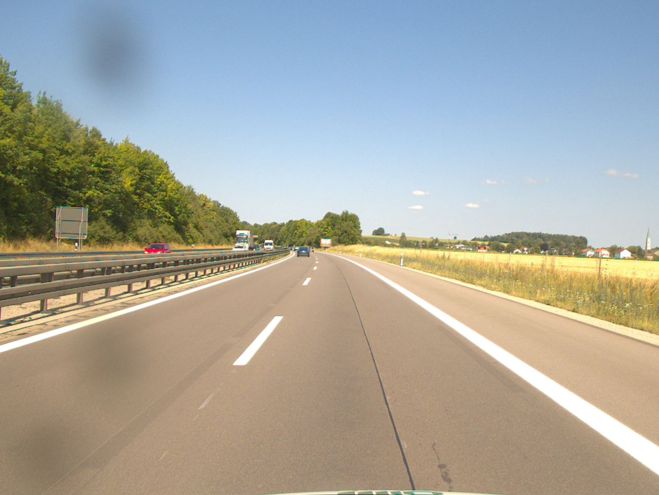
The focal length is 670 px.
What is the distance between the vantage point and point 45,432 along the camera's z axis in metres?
5.52

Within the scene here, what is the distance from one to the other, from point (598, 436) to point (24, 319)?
11.3m

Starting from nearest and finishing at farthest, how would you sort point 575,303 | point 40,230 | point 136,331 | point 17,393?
point 17,393, point 136,331, point 575,303, point 40,230

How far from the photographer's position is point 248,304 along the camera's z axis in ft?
56.5

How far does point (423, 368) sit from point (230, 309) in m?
8.28

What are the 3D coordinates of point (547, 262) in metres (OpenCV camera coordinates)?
(9.88, 0.66, 29.83)

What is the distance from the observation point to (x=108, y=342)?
10.4 metres

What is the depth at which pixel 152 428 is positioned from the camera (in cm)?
561

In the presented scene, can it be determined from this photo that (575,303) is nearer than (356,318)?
No

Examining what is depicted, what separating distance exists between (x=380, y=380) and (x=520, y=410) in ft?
5.91

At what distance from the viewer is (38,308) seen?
14995mm

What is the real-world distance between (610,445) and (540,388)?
2096 millimetres

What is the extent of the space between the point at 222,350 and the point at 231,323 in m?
3.36

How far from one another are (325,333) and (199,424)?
596cm

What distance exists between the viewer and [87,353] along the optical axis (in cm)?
937

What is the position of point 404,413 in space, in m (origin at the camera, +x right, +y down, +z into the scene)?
(0.68, 1.44, 6.03)

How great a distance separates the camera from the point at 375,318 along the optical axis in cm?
1392

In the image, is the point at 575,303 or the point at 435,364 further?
the point at 575,303

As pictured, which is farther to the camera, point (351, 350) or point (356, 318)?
point (356, 318)

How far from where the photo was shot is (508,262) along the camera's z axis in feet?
119

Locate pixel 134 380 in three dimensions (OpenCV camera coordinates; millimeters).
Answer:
(-2193, 1425, 7575)

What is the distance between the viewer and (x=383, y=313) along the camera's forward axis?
49.4 ft

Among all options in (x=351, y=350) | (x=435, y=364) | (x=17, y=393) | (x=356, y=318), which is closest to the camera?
(x=17, y=393)
